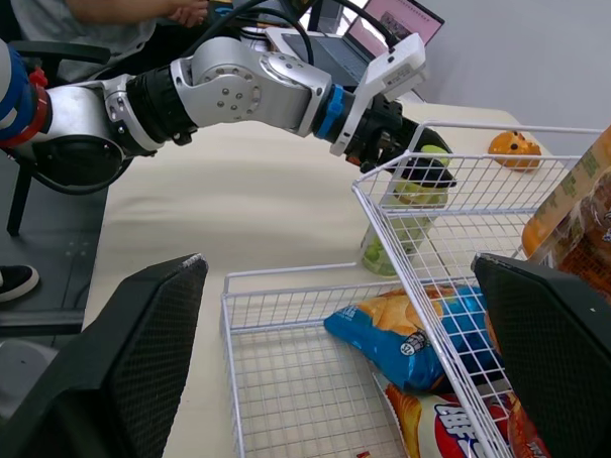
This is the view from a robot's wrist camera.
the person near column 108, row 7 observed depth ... 0.922 m.
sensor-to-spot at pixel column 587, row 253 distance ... 0.170 m.
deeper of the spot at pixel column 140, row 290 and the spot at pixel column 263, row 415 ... The spot at pixel column 263, row 415.
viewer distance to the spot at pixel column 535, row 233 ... 0.277 m.
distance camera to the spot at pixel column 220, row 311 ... 0.342 m.
